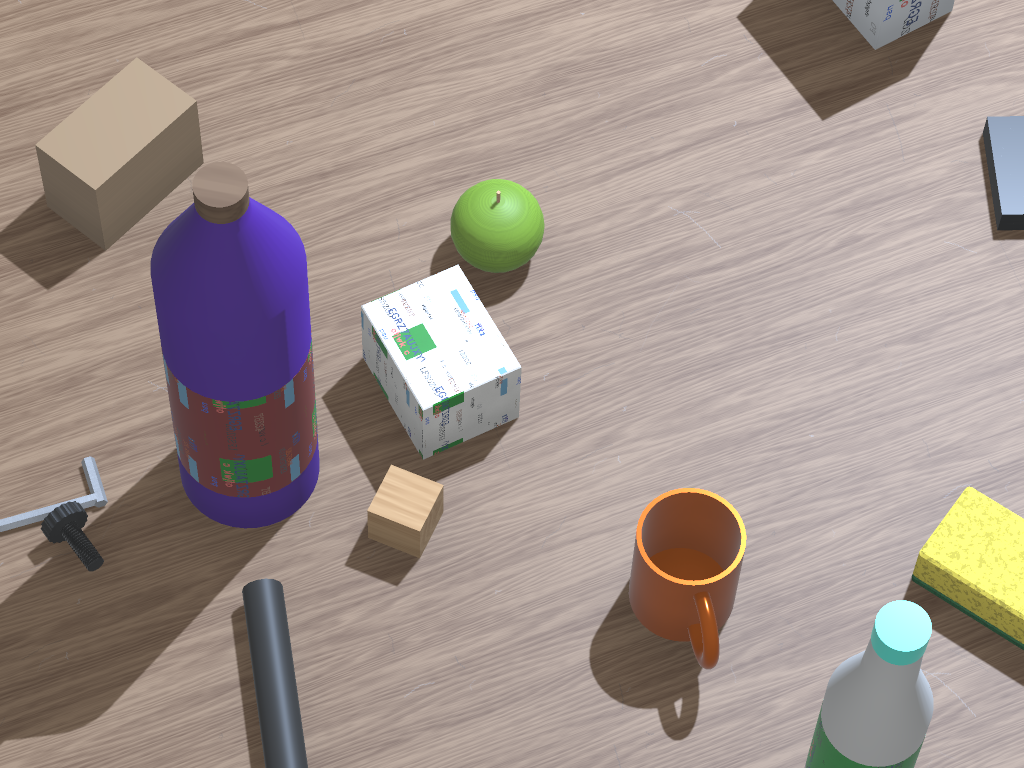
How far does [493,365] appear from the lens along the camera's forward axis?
70.84 inches

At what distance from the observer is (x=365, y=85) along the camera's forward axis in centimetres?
198.6

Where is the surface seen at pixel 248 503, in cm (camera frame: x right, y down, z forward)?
(-16.2, 7.3, 178.0)

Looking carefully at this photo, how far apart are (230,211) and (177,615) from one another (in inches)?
12.68

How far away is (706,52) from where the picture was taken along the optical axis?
6.590 feet

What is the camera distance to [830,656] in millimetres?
1772

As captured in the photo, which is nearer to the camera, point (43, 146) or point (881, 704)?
point (881, 704)

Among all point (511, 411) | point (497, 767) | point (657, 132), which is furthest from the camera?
point (657, 132)

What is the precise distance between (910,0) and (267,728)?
683mm

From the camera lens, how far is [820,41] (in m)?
2.02

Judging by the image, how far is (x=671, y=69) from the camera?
6.562ft

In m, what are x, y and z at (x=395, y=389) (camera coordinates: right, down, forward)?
(-0.073, 0.003, 1.826)

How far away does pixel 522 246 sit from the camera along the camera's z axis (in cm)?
187.3

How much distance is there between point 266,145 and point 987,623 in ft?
1.91

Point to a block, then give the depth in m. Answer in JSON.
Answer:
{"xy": [120, 153], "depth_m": 1.866}

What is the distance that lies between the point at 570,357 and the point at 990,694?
34.7cm

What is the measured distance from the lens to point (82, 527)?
1.80m

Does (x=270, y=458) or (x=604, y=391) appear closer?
(x=270, y=458)

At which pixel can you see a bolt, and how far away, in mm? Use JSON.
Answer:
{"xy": [71, 532], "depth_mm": 1781}
